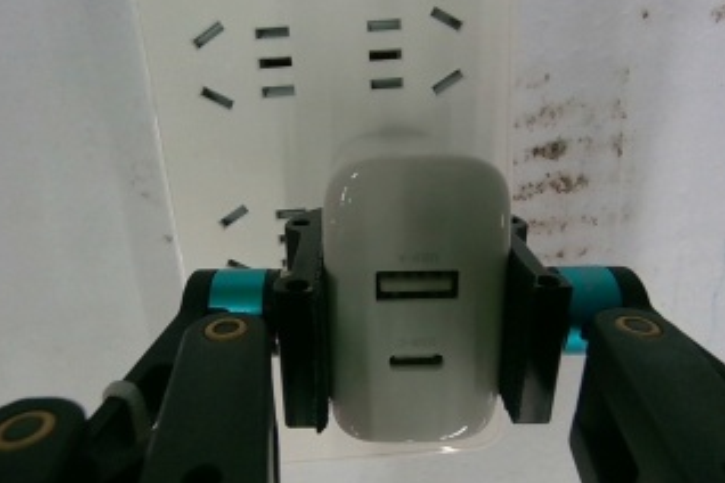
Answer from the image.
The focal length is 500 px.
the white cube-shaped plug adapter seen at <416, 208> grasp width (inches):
1.3
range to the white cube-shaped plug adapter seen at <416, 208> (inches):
3.4
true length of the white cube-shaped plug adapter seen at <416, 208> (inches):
2.1
